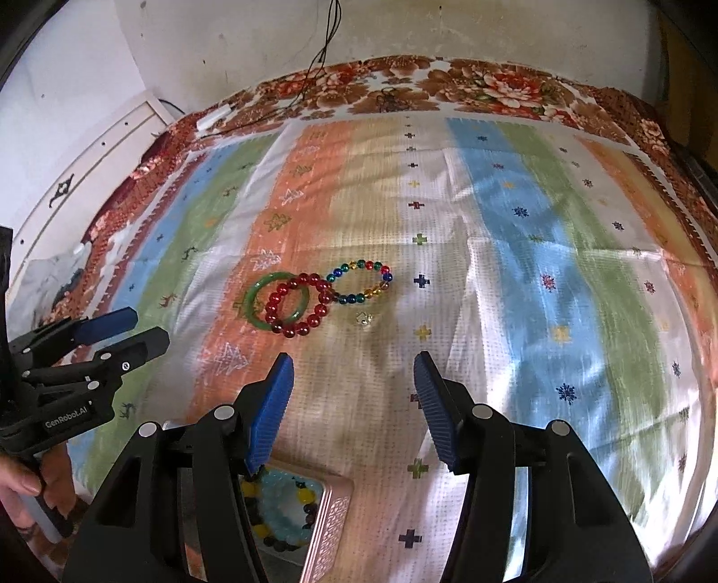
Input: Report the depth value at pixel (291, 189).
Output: It's about 410 millimetres away.
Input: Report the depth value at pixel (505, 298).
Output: It's about 238 millimetres away.
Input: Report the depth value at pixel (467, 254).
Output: It's about 272 millimetres away.
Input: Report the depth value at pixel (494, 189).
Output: It's about 332 millimetres away.
